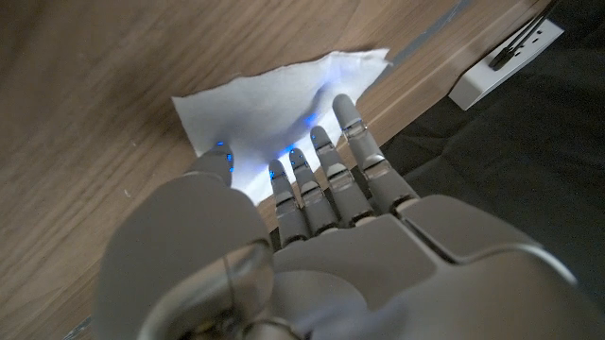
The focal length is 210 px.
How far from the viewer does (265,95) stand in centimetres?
12.4

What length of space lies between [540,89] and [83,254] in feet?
2.157

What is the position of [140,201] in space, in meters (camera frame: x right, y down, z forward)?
(-0.100, 0.015, 0.133)

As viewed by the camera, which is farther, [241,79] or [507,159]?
[507,159]

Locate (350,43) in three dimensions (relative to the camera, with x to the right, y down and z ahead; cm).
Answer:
(3.3, -7.6, 13.3)

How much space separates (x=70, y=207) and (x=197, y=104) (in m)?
0.081

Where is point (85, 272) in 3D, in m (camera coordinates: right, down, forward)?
(-0.160, 0.067, 0.159)

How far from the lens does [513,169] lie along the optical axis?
1.205ft

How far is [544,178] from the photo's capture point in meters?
0.352

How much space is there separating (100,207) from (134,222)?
91mm

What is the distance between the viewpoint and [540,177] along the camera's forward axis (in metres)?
0.354

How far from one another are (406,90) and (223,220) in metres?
0.271

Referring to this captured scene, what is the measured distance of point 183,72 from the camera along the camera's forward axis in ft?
0.288

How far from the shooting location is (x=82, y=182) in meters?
0.100

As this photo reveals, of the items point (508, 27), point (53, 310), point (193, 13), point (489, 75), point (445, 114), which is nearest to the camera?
point (193, 13)

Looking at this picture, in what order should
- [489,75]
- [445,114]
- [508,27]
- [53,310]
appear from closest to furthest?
[53,310]
[508,27]
[489,75]
[445,114]

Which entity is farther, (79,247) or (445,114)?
(445,114)

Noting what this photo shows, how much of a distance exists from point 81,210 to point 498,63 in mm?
528

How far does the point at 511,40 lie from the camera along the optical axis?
33.4 cm

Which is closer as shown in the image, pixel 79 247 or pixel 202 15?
pixel 202 15

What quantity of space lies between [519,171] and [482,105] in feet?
0.420

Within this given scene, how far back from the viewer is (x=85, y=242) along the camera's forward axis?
5.24 inches

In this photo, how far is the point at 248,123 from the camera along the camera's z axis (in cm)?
13.0
